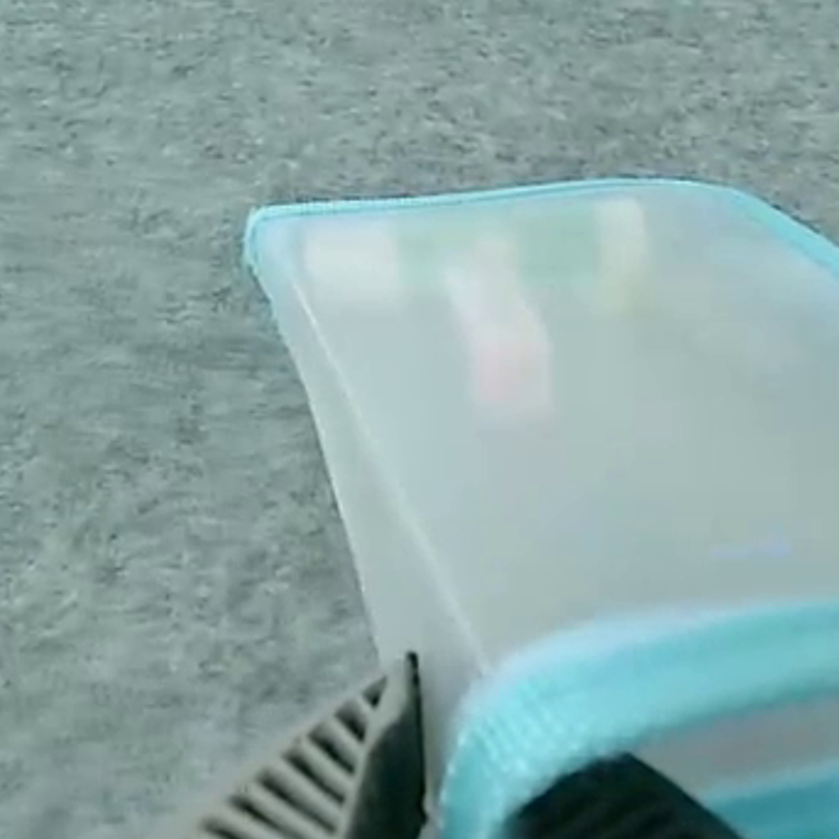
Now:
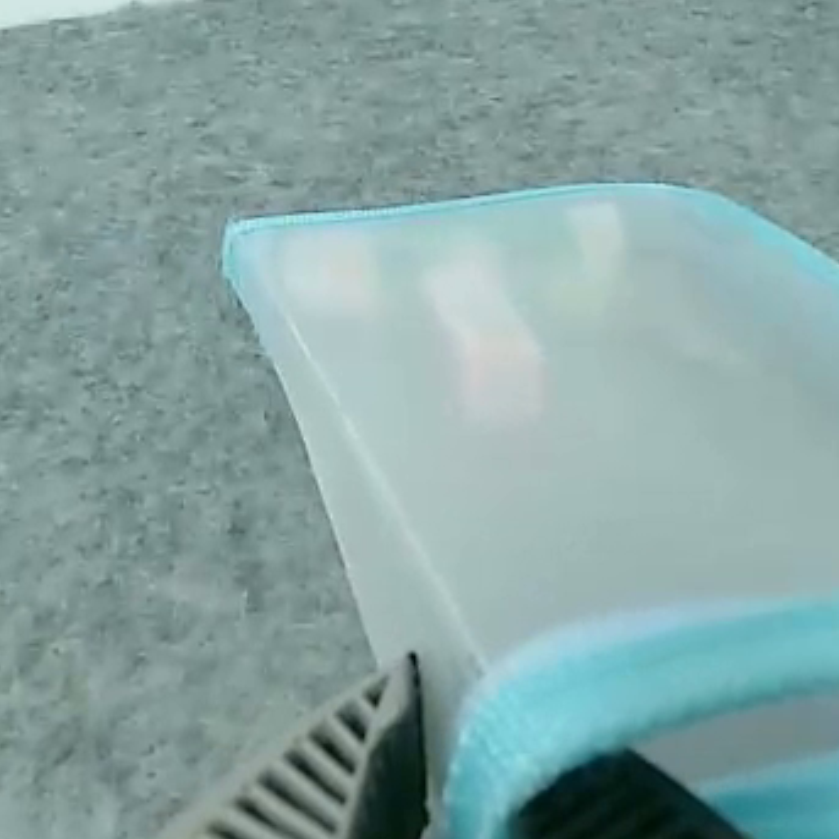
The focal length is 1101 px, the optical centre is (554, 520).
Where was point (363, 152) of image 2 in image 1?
[585, 135]
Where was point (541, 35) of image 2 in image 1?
[771, 32]
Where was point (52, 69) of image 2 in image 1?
[290, 22]
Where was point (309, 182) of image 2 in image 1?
[530, 160]
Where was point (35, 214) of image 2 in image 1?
[267, 164]
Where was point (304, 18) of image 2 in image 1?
out of view
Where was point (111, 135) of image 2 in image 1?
[343, 94]
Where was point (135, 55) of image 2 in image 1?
[370, 15]
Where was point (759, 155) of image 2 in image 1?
out of view
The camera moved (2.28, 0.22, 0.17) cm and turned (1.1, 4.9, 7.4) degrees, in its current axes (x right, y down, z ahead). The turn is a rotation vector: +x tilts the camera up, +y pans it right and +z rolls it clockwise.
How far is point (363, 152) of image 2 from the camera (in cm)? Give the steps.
Match in image 1: (585, 135)
Lens distortion: small
Corrected for the turn = (585, 135) rotated by (-1.1, -4.9, -7.4) degrees = (443, 163)
Disparity in x = 443 - 363 = 80 px
Pixels from centre = 443 - 554 = -111 px
Depth = (focal length · move right - pixels from centre · move ahead) / disparity = (1101 · 2.28 - (-111) · 0.17) / 80 = (2510.28 - (-18.87)) / 80 = 2529.15 / 80 = 31.6 cm
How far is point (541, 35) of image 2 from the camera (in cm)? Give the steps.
Match in image 1: (771, 32)
Lens distortion: small
Corrected for the turn = (771, 32) rotated by (-1.1, -4.9, -7.4) degrees = (612, 45)
Disparity in x = 612 - 541 = 71 px
Pixels from centre = 612 - 554 = 58 px
Depth = (focal length · move right - pixels from centre · move ahead) / disparity = (1101 · 2.28 - 58 · 0.17) / 71 = (2510.28 - 9.86) / 71 = 2500.42 / 71 = 35.2 cm
